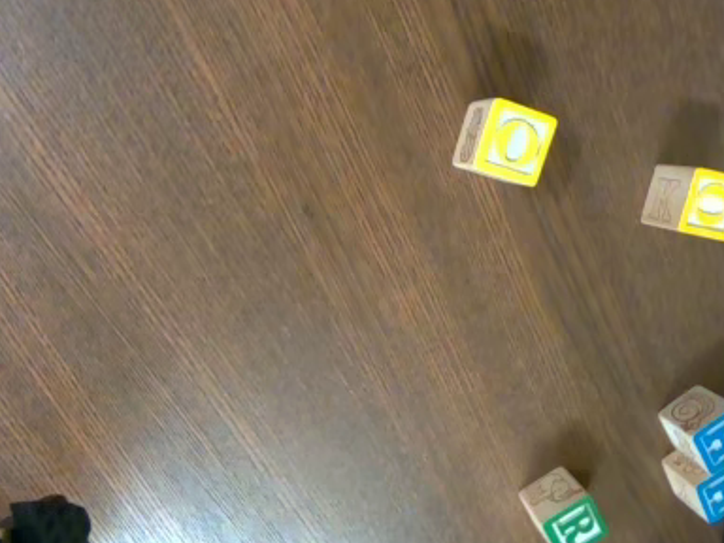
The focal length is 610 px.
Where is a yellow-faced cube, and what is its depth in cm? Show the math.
Position in the image: (506, 138)
Edges: (462, 127), (546, 153)
Size in pixels = √((546 - 462)² + (153 - 127)²) = 88 px
Real size ≈ 3.9 cm
Depth = focal length · real size / size in pixels = 610 · 3.9 / 88 = 27.0 cm
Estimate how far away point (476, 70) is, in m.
0.277
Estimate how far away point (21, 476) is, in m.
0.284
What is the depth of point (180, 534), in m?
0.309
